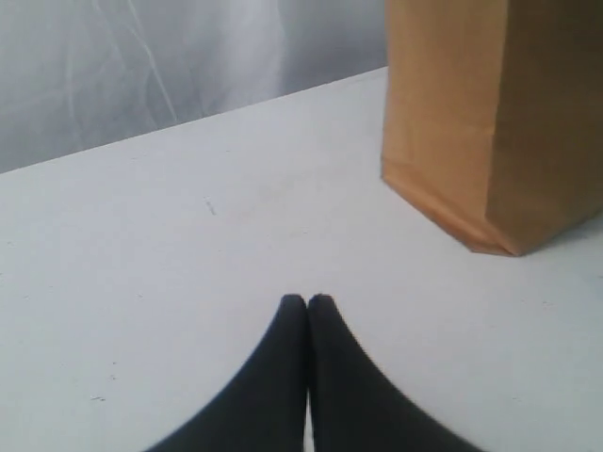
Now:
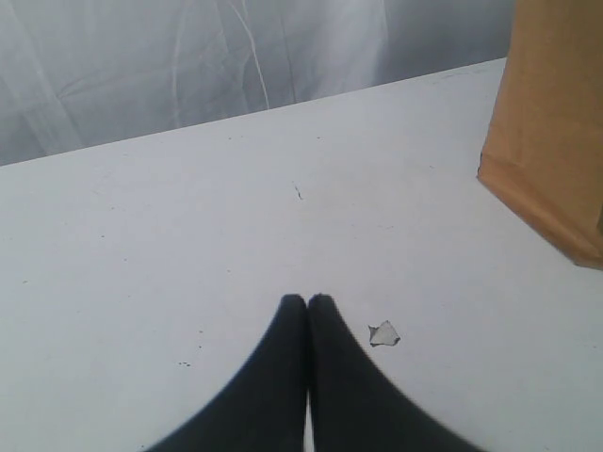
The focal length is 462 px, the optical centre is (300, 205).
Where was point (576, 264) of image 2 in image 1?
[472, 251]
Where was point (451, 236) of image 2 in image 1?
[361, 238]
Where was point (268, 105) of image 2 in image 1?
[176, 121]
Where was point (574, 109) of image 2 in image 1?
[452, 111]
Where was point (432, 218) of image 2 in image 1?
[343, 222]
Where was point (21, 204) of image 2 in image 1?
out of view
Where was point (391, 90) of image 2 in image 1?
[297, 99]
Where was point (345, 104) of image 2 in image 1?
[253, 115]
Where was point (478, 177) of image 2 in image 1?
[381, 178]
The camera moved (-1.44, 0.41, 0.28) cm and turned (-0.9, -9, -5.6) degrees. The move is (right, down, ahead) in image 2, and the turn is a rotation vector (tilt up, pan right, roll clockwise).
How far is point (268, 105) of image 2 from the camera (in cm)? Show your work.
In image 1: (176, 121)
Lens distortion: small
Corrected for the turn = (176, 121) rotated by (0.9, 9, 5.6) degrees = (260, 108)
Parallax in x = 260 − 268 = -8 px, too small to triangulate
Depth by eye ≈ 80.3 cm
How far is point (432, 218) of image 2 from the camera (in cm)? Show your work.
In image 1: (343, 222)
Lens distortion: small
Corrected for the turn = (343, 222) rotated by (0.9, 9, 5.6) degrees = (416, 223)
Parallax in x = 416 − 432 = -16 px
Pixels from centre = 416 − 300 = 116 px
Depth = (focal length × move right − pixels from centre × move ahead) / parallax = (462 × (-1.44) − 116 × 0.28) / (-16) = (-665.28 − 32.48) / (-16) = -697.76 / (-16) = 43.6 cm
